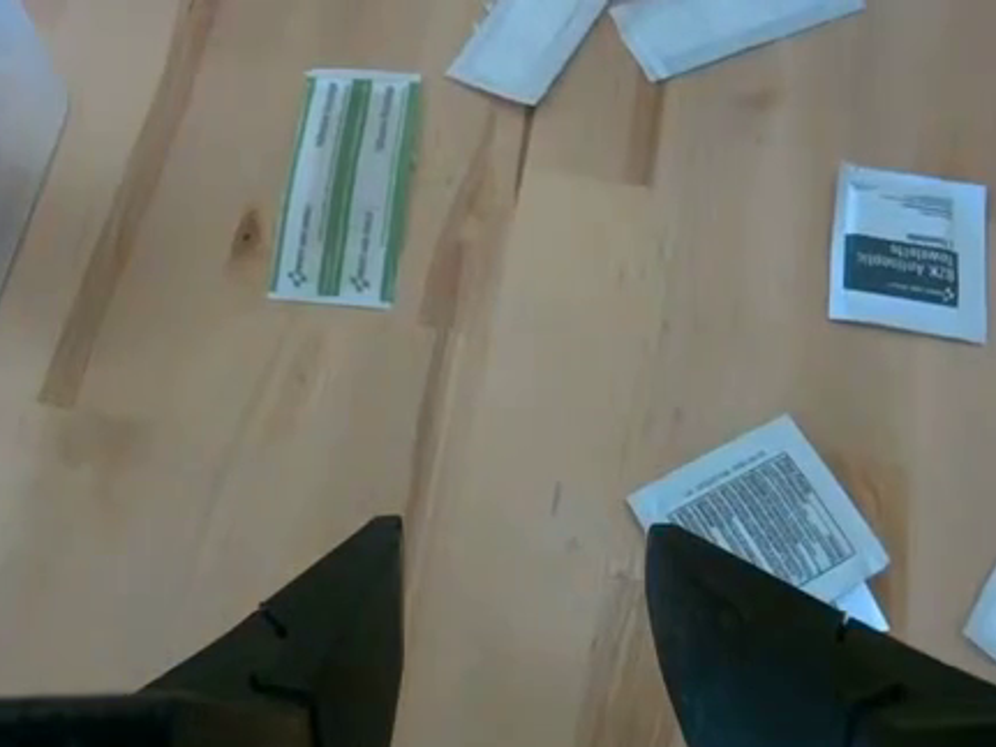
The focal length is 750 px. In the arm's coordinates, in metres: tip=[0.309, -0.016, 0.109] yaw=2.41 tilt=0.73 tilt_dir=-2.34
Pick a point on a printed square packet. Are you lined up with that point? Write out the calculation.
Printed square packet: pixel (766, 514)
Going straight down, the gripper lands at: (492, 633)
Gap right in the picture: about 0.078 m
Gap up in the picture: about 0.031 m
Picture right, in the arm's axes = (cos(yaw), sin(yaw)) = (cos(2.41), sin(2.41)) = (-0.744, 0.668)
Picture up, in the arm's axes = (-sin(yaw), cos(yaw)) = (-0.668, -0.744)
Move = gap right * picture right + gap up * picture up = 0.078 * (-0.744, 0.668) + 0.031 * (-0.668, -0.744) = (-0.079, 0.029) m
New position = tip + move = (0.309, -0.016) + (-0.079, 0.029) = (0.230, 0.013) m
Length of the move = sqrt((-0.079)^2 + 0.029^2) = 0.084 m
Lined up (within 0.02 m)? 0.084 >= 0.02, so no
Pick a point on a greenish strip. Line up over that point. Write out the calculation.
Greenish strip: pixel (347, 153)
Going straight down, the gripper lands at: (492, 633)
Gap right in the picture: about -0.046 m
Gap up in the picture: about 0.155 m
Picture right, in the arm's axes = (cos(yaw), sin(yaw)) = (cos(2.41), sin(2.41)) = (-0.744, 0.668)
Picture up, in the arm's axes = (-sin(yaw), cos(yaw)) = (-0.668, -0.744)
Move = gap right * picture right + gap up * picture up = -0.046 * (-0.744, 0.668) + 0.155 * (-0.668, -0.744) = (-0.069, -0.146) m
New position = tip + move = (0.309, -0.016) + (-0.069, -0.146) = (0.240, -0.162) m
Length of the move = sqrt((-0.069)^2 + (-0.146)^2) = 0.161 m
Lined up to begin with (within 0.02 m)? 0.161 >= 0.02, so no
